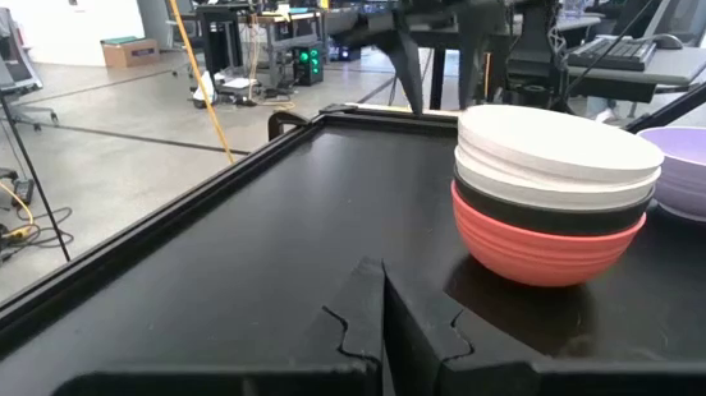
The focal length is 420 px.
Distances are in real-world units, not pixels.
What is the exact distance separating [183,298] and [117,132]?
3.941m

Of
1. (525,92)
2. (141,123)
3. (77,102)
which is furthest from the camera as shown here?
(77,102)

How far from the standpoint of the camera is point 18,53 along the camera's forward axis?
3561 millimetres

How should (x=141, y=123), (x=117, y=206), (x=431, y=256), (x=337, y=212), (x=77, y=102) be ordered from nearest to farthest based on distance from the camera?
(x=431, y=256) → (x=337, y=212) → (x=117, y=206) → (x=141, y=123) → (x=77, y=102)

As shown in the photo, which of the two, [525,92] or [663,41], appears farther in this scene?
[663,41]

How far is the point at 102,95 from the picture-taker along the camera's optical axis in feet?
16.172

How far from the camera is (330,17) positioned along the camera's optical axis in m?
0.355

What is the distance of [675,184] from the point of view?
1.431 ft

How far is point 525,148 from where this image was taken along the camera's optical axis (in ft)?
0.942

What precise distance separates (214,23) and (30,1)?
2.755 meters

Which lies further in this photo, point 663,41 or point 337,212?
point 663,41

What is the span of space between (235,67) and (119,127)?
1669 mm

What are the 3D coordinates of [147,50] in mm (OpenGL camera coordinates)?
(-3079, 2213, -6135)

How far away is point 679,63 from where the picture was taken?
1.062 metres

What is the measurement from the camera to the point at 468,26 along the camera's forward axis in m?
0.324

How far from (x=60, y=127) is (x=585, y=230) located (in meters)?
4.606

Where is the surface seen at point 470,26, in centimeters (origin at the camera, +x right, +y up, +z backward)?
(9.0, 13.3, -32.4)

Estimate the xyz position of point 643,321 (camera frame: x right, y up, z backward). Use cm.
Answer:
(22.8, -9.7, -32.5)

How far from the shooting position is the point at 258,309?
33.6 cm

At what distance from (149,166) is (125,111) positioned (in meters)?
1.702

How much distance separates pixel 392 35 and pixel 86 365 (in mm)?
344

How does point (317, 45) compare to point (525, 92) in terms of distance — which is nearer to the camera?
point (525, 92)

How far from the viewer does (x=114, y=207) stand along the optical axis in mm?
2389
